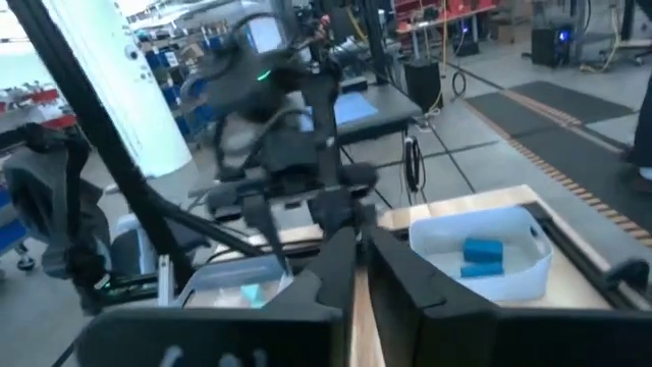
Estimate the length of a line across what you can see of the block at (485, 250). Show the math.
Real size: about 6.3 cm
Edges: (463, 250), (502, 250)
Apparent size = 502 - 463 = 39 px
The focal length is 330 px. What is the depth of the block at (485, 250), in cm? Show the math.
Depth = focal length * real size / apparent size = 330 * 6.3 / 39 = 53.3 cm
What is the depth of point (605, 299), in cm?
46.1
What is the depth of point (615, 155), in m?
2.26
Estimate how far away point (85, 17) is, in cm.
336.8
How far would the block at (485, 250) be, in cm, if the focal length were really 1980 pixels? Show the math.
Depth = focal length * real size / apparent size = 1980 * 6.3 / 39 = 319.8 cm
